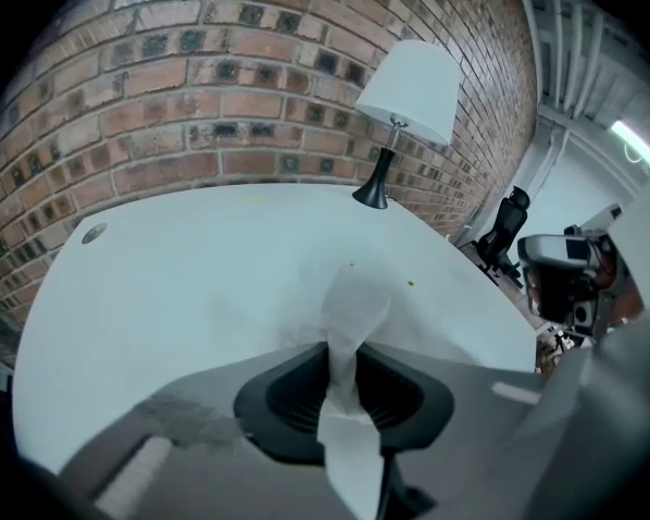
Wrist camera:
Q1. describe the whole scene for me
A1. A gripper is holding a crumpled piece of whitish, tissue-like material over a white table. A lamp with a white shade and a dark base stands at the back of the table, against a brick wall. Off to the right there's a black office chair, some machinery and a lit ceiling light.

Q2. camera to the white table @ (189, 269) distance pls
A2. 0.157 m

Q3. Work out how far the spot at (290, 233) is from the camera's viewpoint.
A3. 0.238 m

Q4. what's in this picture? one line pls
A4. A wrist camera view of a gripper holding a thin whitish piece of material above a white table, with a lamp and a brick wall behind.

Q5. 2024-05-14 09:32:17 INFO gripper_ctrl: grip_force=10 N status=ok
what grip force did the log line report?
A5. The log reports a grip force of 10 N.

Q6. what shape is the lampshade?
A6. A tapered cylinder

